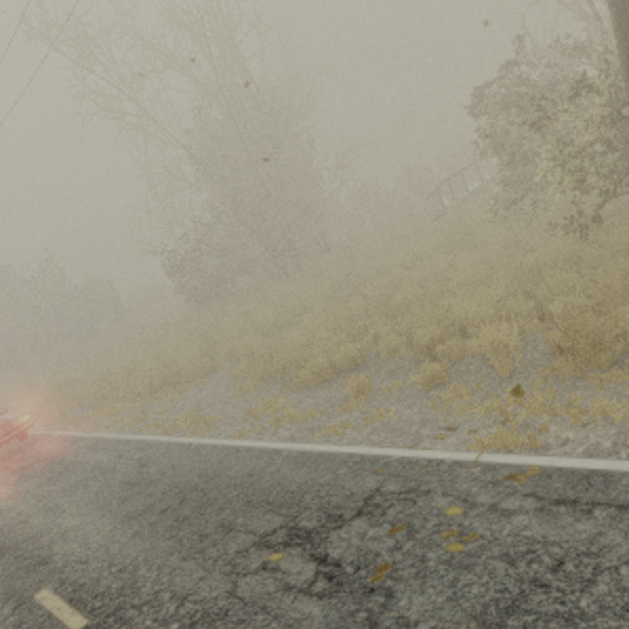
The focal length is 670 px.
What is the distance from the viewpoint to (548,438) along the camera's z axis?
6795 mm

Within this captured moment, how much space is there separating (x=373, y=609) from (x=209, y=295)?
22.7 meters

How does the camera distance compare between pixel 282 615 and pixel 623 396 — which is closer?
pixel 282 615

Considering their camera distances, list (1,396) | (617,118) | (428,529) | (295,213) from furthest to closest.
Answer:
1. (1,396)
2. (295,213)
3. (617,118)
4. (428,529)

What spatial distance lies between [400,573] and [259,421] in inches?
238

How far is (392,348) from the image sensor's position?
11.3 m

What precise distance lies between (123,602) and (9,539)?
4.36m

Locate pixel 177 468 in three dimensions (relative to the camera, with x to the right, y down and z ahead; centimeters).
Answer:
(-205, 231, 968)

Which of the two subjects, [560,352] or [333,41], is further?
[333,41]

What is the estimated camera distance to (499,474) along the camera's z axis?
20.2ft

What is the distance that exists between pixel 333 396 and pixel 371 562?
5.33 meters

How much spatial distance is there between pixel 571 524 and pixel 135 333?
84.9ft

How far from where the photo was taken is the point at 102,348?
29.3 m

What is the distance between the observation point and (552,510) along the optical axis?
5313mm

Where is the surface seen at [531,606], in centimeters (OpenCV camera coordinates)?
(133, 185, 429)

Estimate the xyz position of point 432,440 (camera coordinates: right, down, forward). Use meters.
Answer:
(1.25, 1.44, 7.69)

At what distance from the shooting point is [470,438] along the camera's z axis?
7408 mm

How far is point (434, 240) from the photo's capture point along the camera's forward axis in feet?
59.8

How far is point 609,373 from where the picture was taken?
7444mm

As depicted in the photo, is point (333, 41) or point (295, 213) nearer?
point (295, 213)

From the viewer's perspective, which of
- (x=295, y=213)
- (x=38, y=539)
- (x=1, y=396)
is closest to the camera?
(x=38, y=539)

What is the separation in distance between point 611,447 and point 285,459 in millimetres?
3664
